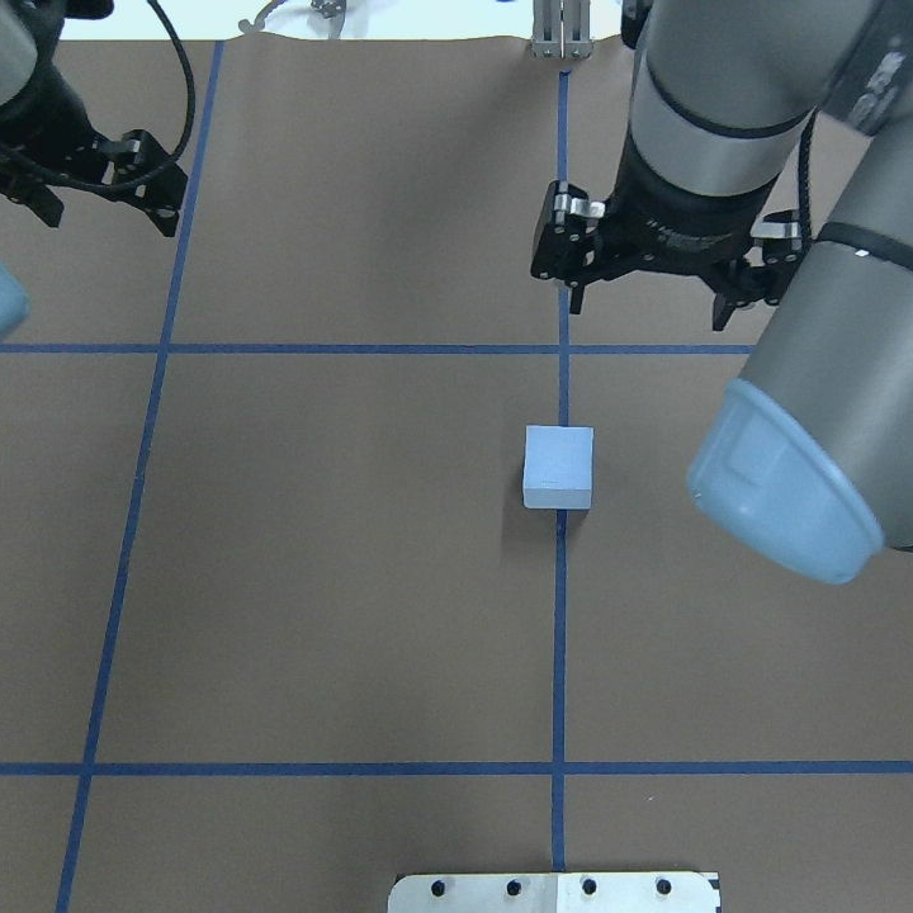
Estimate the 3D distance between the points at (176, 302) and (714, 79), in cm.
75.0
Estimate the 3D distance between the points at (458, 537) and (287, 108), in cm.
54.4
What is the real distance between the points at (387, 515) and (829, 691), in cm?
43.3
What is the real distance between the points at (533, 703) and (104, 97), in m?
0.832
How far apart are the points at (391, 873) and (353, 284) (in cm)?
56.3
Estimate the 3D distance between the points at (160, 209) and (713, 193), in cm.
44.8
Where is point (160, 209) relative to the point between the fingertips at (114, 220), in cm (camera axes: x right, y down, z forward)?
5.6, 0.4, -4.3
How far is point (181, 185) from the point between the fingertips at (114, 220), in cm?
8.9
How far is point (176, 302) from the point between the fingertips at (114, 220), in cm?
23.2
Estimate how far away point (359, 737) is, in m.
0.765
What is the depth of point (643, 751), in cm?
76.5
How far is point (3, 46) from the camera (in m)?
0.493
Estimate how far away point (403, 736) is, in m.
0.765
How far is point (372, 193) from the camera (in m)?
0.965
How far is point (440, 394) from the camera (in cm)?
88.3
